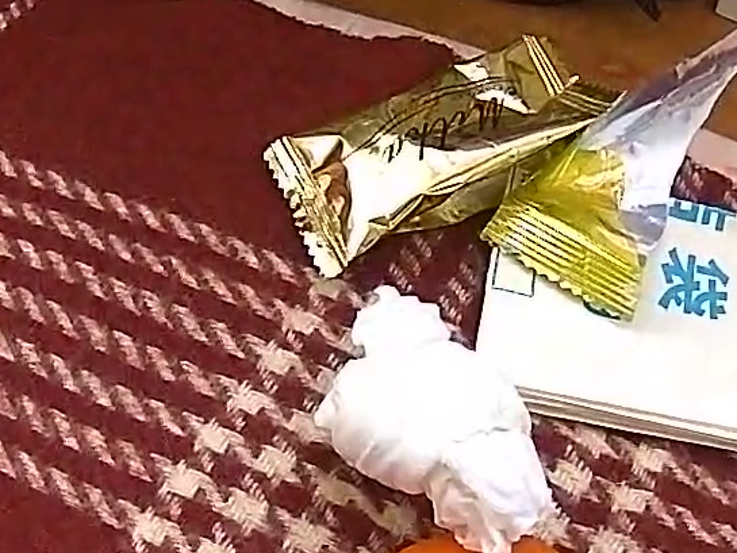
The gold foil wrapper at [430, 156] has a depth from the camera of 21 cm.
